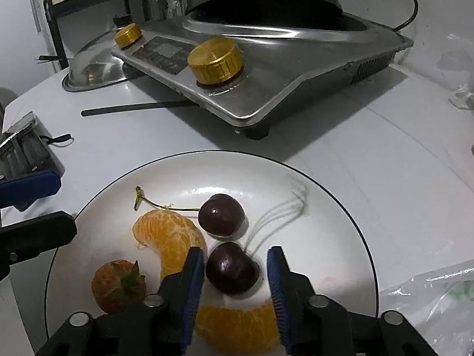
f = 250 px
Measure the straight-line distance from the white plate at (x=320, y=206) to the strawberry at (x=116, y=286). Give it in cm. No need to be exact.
approx. 12 cm

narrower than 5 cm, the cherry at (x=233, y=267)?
yes

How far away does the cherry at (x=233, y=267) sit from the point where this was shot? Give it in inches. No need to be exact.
approx. 5 in

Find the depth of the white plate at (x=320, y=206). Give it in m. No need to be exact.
approx. 0.14 m

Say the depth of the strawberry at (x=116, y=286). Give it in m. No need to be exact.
approx. 0.11 m

